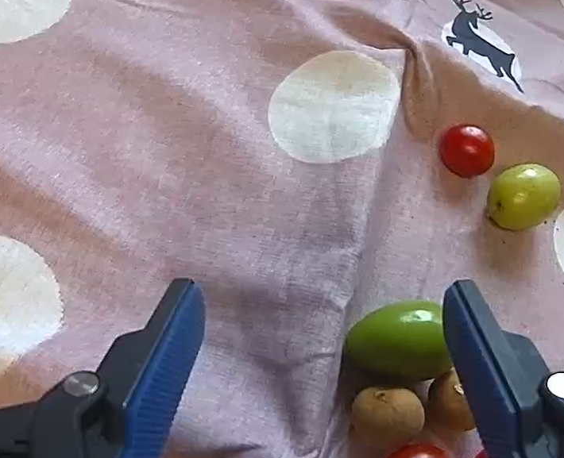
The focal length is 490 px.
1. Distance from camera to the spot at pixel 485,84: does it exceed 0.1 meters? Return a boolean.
True
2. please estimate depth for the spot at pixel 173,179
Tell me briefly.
0.209 meters, roughly.
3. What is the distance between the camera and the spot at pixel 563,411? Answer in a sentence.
The camera is 0.069 meters from the spot at pixel 563,411.
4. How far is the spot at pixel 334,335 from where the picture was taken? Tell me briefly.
0.163 meters.
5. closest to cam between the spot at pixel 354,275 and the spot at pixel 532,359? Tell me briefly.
Looks like the spot at pixel 532,359.
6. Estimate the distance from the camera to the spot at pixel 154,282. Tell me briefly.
Somewhere near 0.187 meters.
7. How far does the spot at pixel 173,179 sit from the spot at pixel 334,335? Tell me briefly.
roughly 0.098 meters
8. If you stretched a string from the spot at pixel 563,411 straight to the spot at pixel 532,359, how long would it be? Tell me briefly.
Roughly 0.016 meters in a straight line.
